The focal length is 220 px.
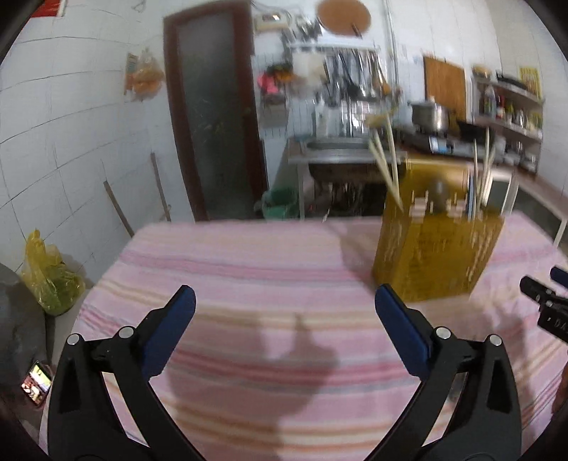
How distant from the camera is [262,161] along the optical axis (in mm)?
1463

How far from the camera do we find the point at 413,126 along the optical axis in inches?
44.54

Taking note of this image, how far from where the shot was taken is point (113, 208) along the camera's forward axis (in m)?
1.023

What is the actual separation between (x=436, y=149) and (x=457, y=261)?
981mm

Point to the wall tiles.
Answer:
(71, 117)

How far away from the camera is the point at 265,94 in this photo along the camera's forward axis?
1175 millimetres

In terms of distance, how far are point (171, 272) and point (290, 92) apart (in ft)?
4.250

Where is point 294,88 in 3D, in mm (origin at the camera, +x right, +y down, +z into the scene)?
(62, -865, 1183)

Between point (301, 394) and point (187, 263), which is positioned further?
point (187, 263)

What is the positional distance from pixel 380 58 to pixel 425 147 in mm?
707

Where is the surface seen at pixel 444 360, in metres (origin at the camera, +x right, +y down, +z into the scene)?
(0.052, 0.044, 0.046)

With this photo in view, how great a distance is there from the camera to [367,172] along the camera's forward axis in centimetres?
97.5

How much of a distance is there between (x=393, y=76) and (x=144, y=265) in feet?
5.310

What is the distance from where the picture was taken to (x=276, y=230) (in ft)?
1.306

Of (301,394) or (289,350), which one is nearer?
(301,394)

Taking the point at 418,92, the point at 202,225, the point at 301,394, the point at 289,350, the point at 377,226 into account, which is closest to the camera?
the point at 301,394

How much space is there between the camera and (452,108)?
112.2 centimetres

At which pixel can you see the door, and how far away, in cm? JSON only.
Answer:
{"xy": [213, 106], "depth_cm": 127.6}

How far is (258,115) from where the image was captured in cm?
129.1
